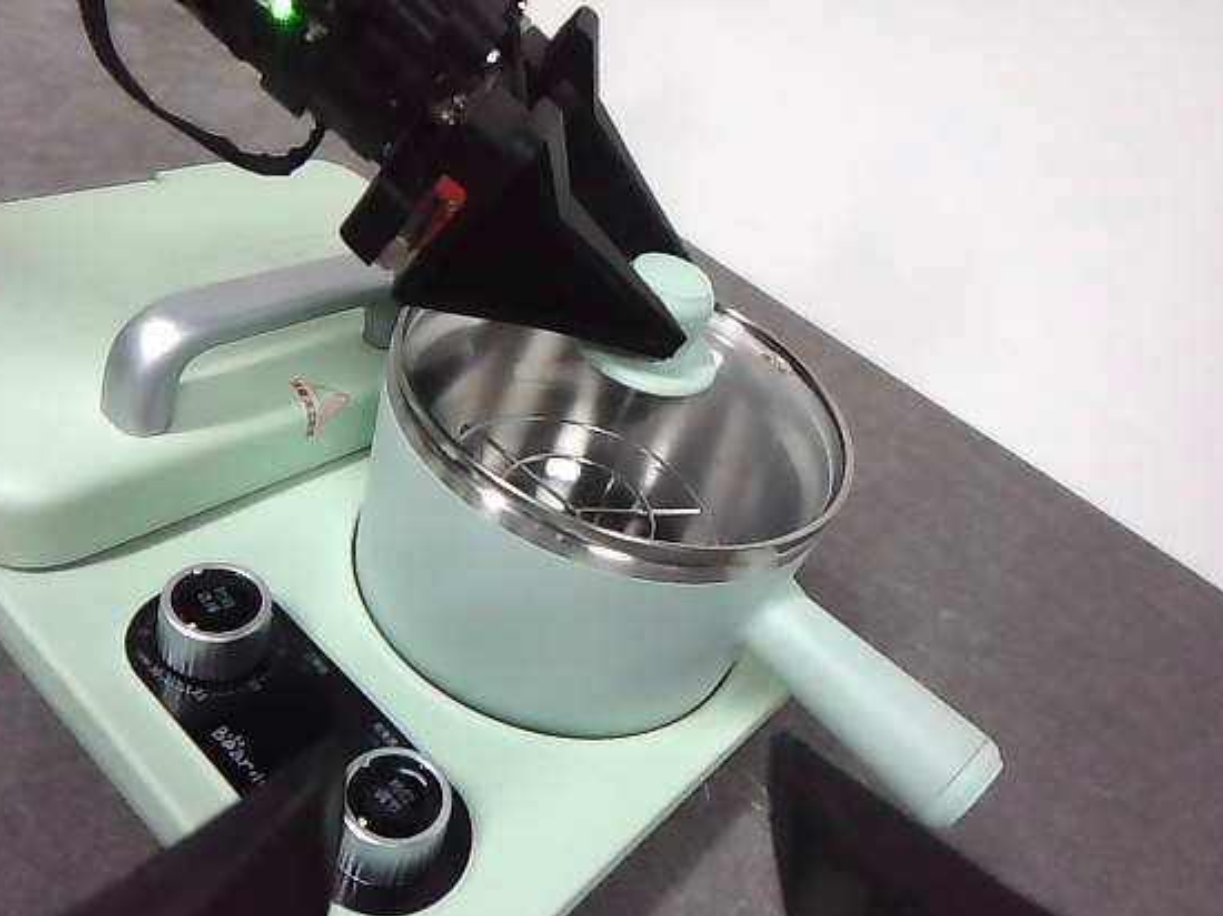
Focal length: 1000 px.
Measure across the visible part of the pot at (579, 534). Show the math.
Real span ≈ 15.1 cm
Edges: (654, 728), (750, 324)
Span in pixels = sqrt((750 - 654)^2 + (728 - 324)^2) = 415 px
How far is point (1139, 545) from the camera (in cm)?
63.8
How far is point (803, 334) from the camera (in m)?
0.726
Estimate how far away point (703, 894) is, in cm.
37.3
